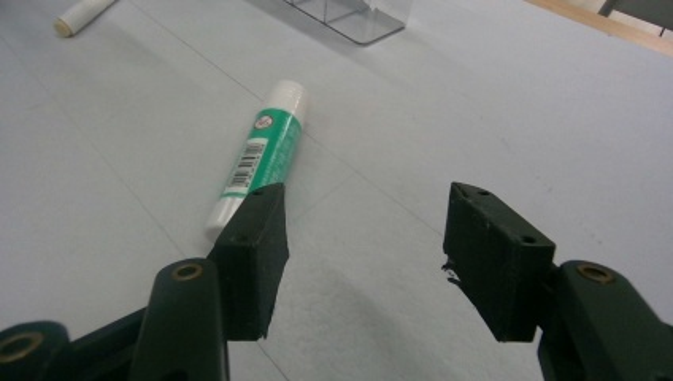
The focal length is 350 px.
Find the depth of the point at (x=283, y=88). roughly 18.6 centimeters
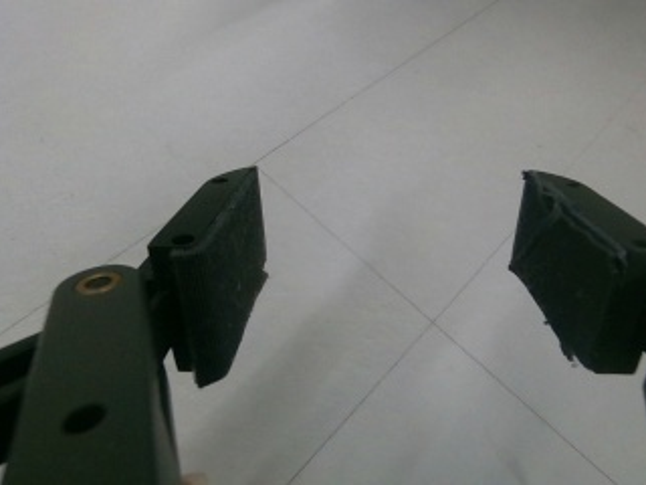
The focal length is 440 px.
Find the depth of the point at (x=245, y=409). roughly 13.0 centimeters
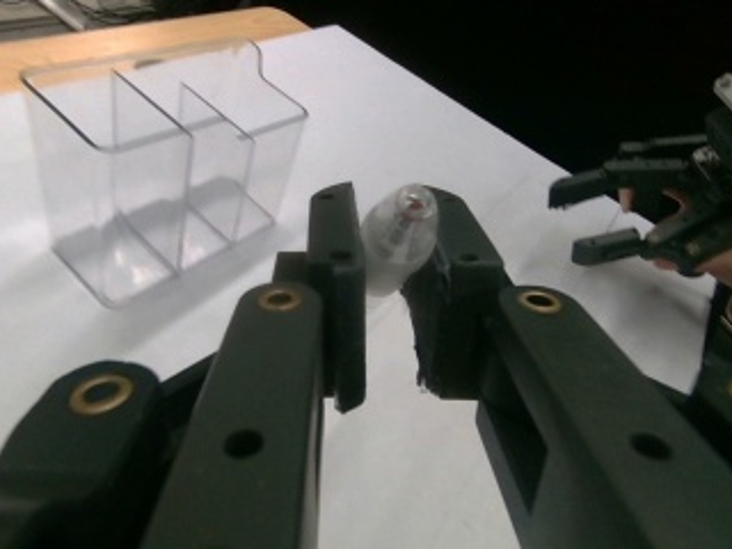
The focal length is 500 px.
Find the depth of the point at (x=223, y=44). roughly 27.1 centimeters
